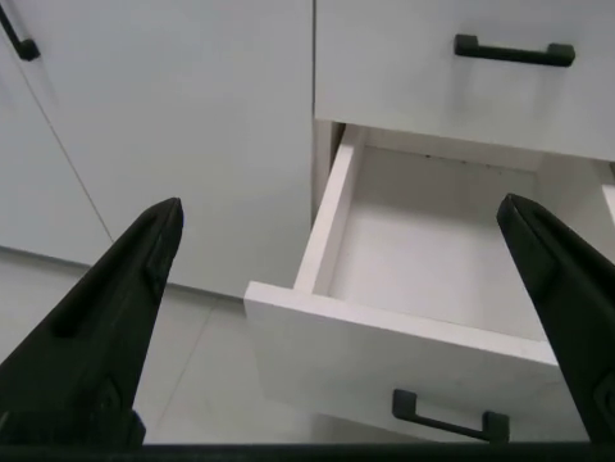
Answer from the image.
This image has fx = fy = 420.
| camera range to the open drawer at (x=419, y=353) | 12.9 inches |
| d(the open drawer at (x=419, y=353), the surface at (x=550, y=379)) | 3.8 inches |
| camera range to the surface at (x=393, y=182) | 25.8 inches |
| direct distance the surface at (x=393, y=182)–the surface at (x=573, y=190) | 9.5 inches |
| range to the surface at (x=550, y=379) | 12.1 inches |
